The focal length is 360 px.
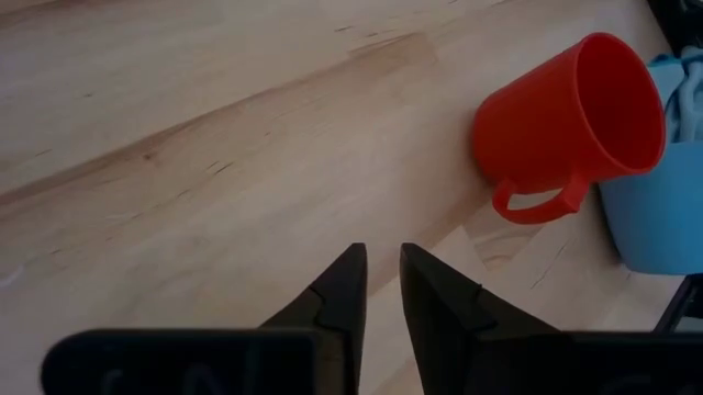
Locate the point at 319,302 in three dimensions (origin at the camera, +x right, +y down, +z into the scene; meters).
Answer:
(-0.007, 0.019, 0.068)

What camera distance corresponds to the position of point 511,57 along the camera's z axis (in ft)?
1.03

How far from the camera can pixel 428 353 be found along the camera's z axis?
79mm

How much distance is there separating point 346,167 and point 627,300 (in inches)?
11.66

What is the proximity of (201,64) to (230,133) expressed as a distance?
1.68 inches

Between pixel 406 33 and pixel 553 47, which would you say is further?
pixel 553 47

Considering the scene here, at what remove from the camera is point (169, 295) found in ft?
0.57

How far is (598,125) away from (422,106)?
0.12m

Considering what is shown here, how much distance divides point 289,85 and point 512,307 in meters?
0.19

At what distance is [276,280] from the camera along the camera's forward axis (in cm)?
19.7

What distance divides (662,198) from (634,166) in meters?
0.10

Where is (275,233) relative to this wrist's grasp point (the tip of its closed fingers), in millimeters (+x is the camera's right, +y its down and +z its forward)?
(-55, -1, 92)

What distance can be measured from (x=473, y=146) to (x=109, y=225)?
233 millimetres

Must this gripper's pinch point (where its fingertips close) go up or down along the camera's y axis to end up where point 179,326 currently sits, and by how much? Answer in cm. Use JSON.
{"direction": "down", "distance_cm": 4.3}

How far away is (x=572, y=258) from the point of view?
30.1 cm

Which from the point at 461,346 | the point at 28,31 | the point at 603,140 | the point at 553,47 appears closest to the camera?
the point at 461,346

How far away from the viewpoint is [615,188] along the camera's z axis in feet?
1.00

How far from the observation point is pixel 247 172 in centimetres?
20.1

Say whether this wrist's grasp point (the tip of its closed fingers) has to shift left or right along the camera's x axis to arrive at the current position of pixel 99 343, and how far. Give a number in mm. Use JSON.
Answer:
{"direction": "left", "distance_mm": 35}

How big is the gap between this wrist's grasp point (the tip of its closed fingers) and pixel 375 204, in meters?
0.12

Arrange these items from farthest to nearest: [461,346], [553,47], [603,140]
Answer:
[553,47], [603,140], [461,346]

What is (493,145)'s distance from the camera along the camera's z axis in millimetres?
245

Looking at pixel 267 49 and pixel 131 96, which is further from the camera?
pixel 267 49

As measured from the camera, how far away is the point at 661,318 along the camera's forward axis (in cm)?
33.9

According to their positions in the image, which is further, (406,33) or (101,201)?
(406,33)

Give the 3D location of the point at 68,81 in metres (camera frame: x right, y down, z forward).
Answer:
(-0.140, -0.059, 0.173)

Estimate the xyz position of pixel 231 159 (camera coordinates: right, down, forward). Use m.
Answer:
(-0.068, -0.023, 0.198)
